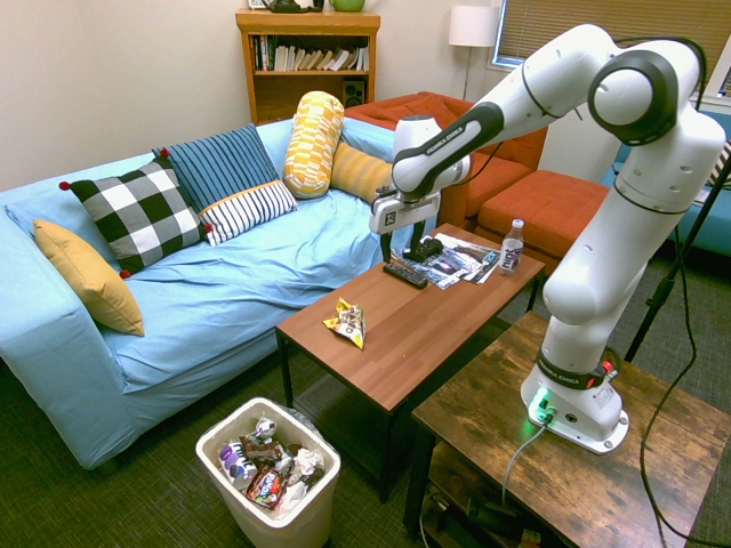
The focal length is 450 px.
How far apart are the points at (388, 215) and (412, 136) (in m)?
0.183
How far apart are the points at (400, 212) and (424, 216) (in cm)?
8.6
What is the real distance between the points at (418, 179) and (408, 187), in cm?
2.8
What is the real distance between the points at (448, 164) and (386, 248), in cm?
32.3
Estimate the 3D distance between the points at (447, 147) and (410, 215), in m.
0.287
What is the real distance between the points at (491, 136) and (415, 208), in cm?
33.5
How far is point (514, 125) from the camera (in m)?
0.754
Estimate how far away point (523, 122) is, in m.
0.751
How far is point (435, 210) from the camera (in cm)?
112.9
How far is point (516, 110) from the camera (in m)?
0.740
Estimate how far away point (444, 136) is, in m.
0.804
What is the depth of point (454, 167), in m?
0.910
